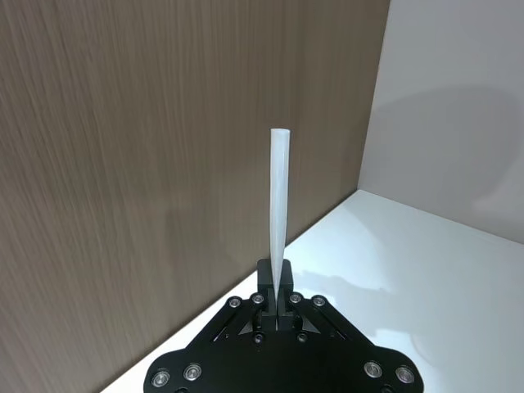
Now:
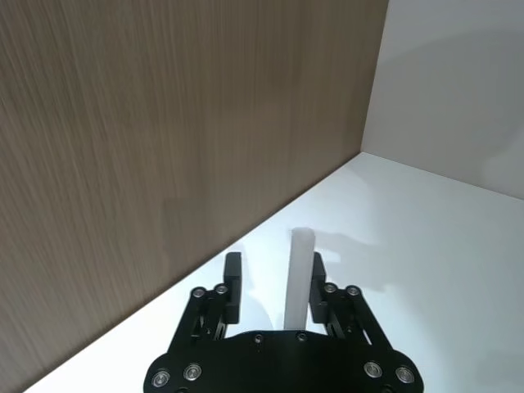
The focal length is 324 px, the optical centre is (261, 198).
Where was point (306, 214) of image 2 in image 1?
[305, 255]
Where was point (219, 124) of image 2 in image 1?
[224, 184]
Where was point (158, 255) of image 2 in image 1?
[167, 303]
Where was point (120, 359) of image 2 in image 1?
out of view
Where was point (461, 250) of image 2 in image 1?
[451, 293]
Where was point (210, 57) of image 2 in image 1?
[215, 130]
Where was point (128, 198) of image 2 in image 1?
[142, 257]
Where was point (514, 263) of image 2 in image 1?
[501, 307]
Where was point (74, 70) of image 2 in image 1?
[101, 160]
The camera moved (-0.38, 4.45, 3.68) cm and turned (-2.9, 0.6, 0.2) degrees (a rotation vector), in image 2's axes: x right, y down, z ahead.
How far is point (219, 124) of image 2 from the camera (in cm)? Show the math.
Same point in image 1: (224, 184)
Lens distortion: small
With the camera's turn undone = (224, 184) rotated by (2.9, -0.6, -0.2) degrees = (220, 168)
Parallax in y = 168 - 124 = 44 px
Pixels from centre = 168 - 198 = -30 px
Depth = (focal length * move down - pixels from centre * move ahead) / parallax = (324 * 4.45 - (-30) * 3.68) / 44 = (1441.8 - (-110.4)) / 44 = 1552.2 / 44 = 35.3 cm
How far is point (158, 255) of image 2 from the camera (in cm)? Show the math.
Same point in image 1: (167, 303)
Lens distortion: small
With the camera's turn undone = (167, 303) rotated by (2.9, -0.6, -0.2) degrees = (165, 286)
Parallax in y = 286 - 255 = 31 px
Pixels from centre = 286 - 198 = 88 px
Depth = (focal length * move down - pixels from centre * move ahead) / parallax = (324 * 4.45 - 88 * 3.68) / 31 = (1441.8 - 323.84) / 31 = 1117.96 / 31 = 36.1 cm
